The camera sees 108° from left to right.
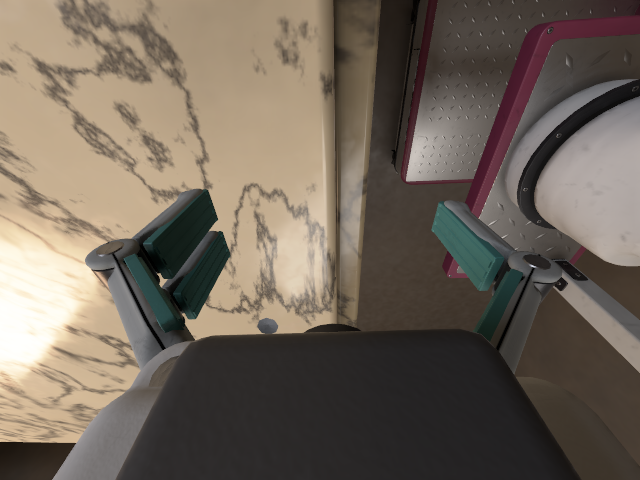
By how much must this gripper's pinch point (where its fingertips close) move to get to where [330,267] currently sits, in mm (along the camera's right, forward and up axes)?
(9, 145, -44)

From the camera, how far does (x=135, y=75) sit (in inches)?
6.54

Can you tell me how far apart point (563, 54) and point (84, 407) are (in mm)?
1091

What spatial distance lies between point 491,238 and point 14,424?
126.0 centimetres

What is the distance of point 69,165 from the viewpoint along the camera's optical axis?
8.16 inches

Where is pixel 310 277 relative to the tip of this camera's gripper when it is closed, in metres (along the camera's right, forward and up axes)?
(-0.015, 0.154, -0.057)

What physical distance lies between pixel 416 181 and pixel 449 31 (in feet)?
1.339

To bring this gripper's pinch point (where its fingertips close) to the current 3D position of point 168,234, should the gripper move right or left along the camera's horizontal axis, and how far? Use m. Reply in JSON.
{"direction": "left", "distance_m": 0.062}

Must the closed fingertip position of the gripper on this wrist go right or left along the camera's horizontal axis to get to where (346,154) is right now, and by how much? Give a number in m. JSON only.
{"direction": "right", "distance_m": 0.025}

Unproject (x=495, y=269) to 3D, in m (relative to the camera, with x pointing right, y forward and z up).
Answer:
(0.067, 0.089, -0.011)

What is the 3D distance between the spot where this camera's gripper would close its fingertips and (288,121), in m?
0.099

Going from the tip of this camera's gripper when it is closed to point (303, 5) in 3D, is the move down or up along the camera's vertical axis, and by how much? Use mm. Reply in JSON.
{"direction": "up", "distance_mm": 132}

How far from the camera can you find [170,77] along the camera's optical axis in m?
0.166

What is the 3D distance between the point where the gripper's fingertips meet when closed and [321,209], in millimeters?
98

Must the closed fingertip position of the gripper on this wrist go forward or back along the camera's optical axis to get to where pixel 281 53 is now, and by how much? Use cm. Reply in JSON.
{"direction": "forward", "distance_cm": 2.5}

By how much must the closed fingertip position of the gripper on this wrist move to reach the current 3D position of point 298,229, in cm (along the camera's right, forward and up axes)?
(-2.6, 11.1, 0.0)

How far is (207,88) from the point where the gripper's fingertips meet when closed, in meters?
0.136

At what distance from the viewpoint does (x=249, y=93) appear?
0.562ft

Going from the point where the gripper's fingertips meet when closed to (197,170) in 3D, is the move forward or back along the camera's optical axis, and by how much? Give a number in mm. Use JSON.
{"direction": "forward", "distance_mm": 75}

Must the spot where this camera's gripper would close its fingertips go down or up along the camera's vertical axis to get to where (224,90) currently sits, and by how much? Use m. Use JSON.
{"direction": "up", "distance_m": 0.098}
